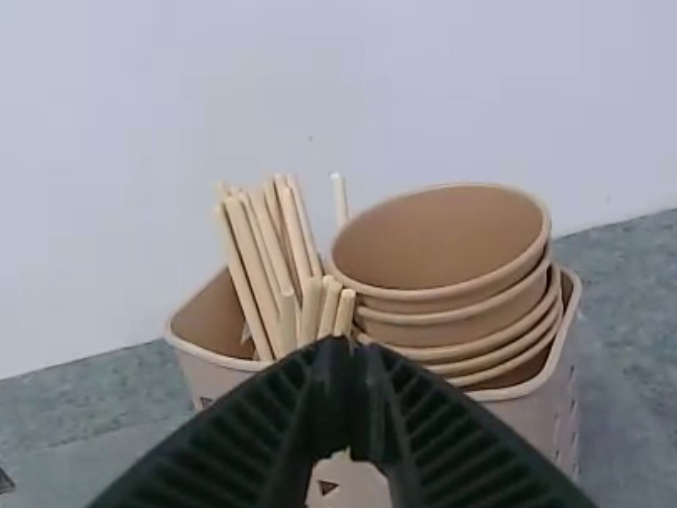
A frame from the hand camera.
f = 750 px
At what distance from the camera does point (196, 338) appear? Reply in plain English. The camera depth at point (196, 338) is 0.296 m.
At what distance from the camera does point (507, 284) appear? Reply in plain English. Judging by eye, point (507, 284) is 0.218 m from the camera.
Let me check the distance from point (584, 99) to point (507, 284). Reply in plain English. The distance separating point (584, 99) and point (507, 284) is roughly 0.392 m.
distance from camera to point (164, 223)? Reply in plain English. Point (164, 223) lies at roughly 0.543 m from the camera.
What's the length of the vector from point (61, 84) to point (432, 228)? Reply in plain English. Between point (61, 84) and point (432, 228), the distance is 0.309 m.
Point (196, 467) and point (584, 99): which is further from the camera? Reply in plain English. Of the pair point (196, 467) and point (584, 99), the one farther out is point (584, 99).
